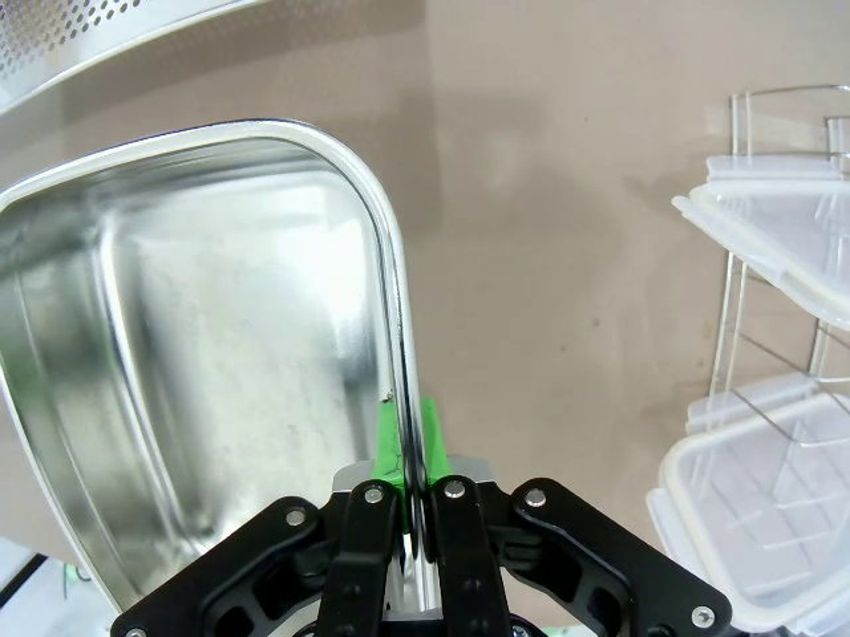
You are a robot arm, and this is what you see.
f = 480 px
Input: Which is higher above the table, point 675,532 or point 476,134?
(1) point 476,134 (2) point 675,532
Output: (2)
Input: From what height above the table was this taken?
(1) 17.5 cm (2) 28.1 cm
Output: (2)
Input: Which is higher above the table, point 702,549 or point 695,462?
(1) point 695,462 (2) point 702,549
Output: (2)
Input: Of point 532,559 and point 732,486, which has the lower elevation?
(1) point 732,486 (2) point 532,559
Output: (1)
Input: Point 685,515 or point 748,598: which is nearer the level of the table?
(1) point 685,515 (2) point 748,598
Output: (1)
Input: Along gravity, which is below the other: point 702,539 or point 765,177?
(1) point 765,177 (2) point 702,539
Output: (1)
